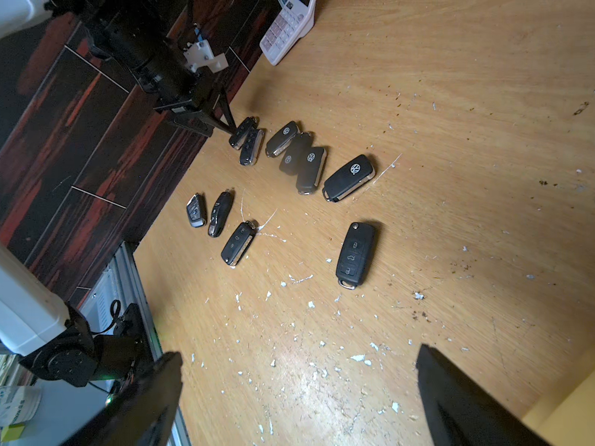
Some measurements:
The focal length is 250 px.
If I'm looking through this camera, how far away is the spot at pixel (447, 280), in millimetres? 228 mm
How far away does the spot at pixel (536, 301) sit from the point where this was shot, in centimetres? 19.2 cm
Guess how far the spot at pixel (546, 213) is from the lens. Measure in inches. 8.2 in
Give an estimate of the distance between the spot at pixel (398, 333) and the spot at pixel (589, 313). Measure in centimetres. 12.8 cm
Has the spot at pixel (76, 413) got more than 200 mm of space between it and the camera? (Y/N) Y
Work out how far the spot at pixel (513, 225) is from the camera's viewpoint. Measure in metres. 0.216 m
